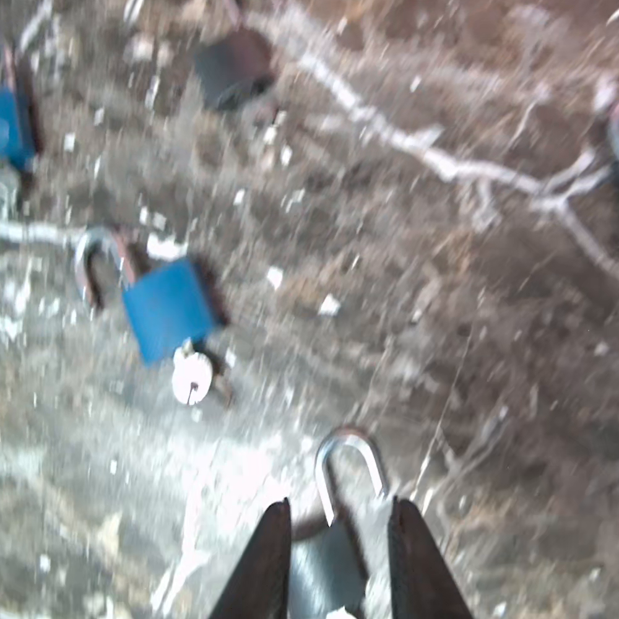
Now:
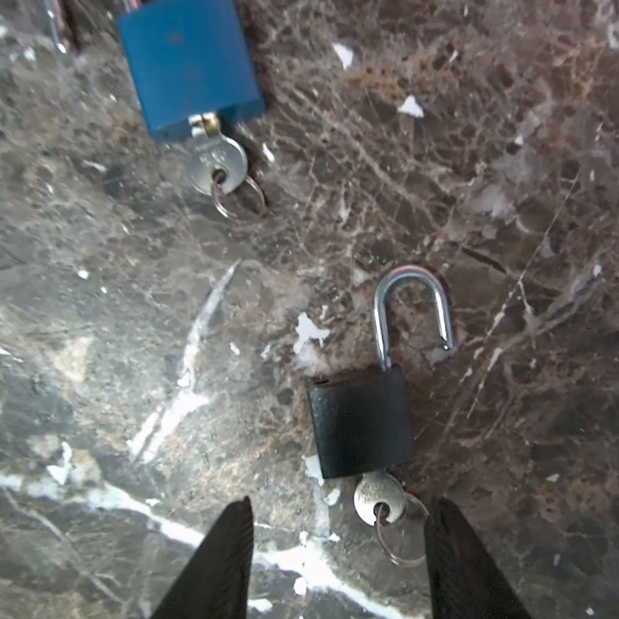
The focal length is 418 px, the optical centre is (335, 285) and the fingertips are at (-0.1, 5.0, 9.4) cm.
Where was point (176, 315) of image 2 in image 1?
[177, 492]
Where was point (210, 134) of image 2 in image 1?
[186, 355]
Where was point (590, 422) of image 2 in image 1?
[525, 552]
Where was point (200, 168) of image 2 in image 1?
[181, 382]
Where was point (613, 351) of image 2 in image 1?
[532, 483]
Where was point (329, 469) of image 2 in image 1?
[295, 615]
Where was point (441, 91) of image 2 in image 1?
[350, 288]
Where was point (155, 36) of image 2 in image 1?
[146, 298]
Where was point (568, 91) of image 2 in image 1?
[450, 269]
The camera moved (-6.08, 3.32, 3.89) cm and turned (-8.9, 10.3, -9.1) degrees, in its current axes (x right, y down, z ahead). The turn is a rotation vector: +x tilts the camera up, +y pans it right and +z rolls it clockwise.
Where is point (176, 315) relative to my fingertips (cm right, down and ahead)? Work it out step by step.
In image 1: (177, 492)
Lens distortion: small
Without the rotation = (177, 492) rotated by (8.9, -10.3, 9.1) degrees = (69, 398)
Parallax in x = 69 - 176 = -107 px
Pixels from centre = 69 - 335 = -266 px
Depth = (focal length * move right - pixels from centre * move ahead) / parallax = (418 * (-6.08) - (-266) * 3.89) / (-107) = (-2541.44 - (-1034.74)) / (-107) = -1506.7 / (-107) = 14.1 cm
Right of the camera = (x - centre x) * depth / focal length = (176 - 335) * 14.1 / 418 = -5.4 cm
Down from the camera = (y - centre y) * depth / focal length = (315 - 285) * 14.1 / 418 = 1.0 cm
From the fingertips = (right, down, depth) - fingertips = (-5.4, 1.0, 14.1) - (-0.1, 5.0, 9.4) = (-5.3, -4.0, 4.7) cm
Between the fingers? no
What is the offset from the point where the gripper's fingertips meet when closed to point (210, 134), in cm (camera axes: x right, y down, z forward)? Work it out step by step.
In image 1: (186, 355)
Lens distortion: small, but non-square pixels can throw off triangulation
Depth ~ 13.3 cm
Right of the camera ~ -4.0 cm
Down from the camera ~ -4.5 cm
From the fingertips = (right, down, depth) - fingertips = (-4.0, -4.5, 13.3) - (-0.1, 5.0, 9.4) = (-3.9, -9.5, 3.9) cm
Between the fingers? no
